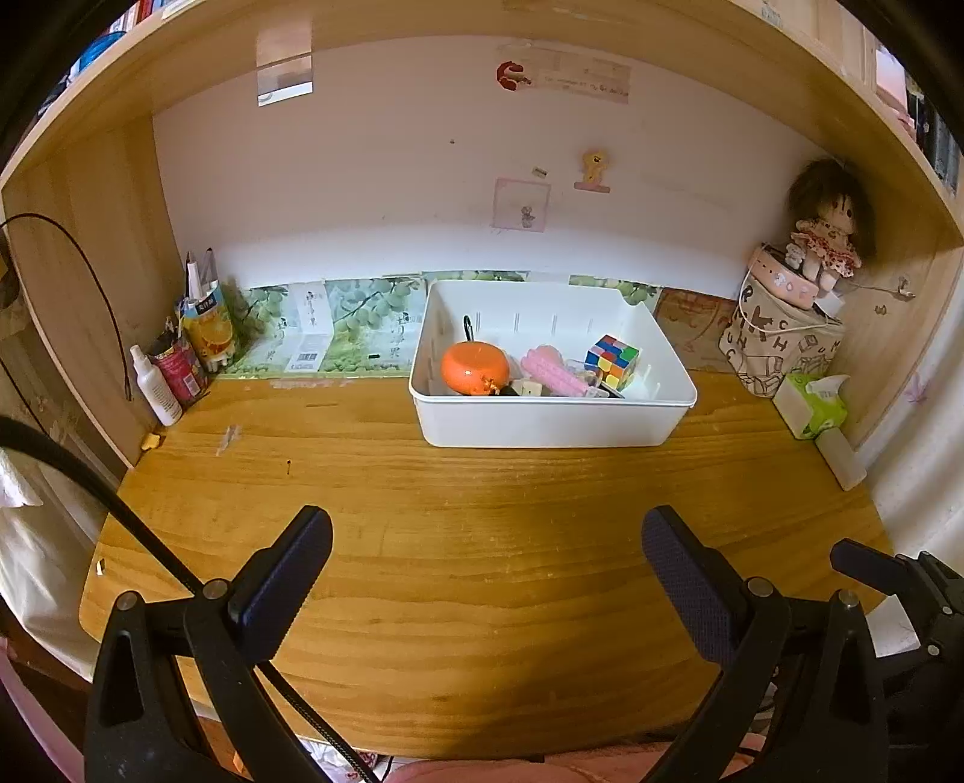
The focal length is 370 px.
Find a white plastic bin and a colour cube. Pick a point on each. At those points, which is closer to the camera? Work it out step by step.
White plastic bin: at (542, 421), depth ≈ 36.8 cm
Colour cube: at (612, 359), depth ≈ 44.0 cm
Depths: 36.8 < 44.0
Closer to the camera: white plastic bin
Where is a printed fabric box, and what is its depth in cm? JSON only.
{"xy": [777, 343], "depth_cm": 42.1}
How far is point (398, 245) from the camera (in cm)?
46.2
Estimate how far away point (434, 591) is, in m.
0.290
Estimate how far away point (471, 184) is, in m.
0.407
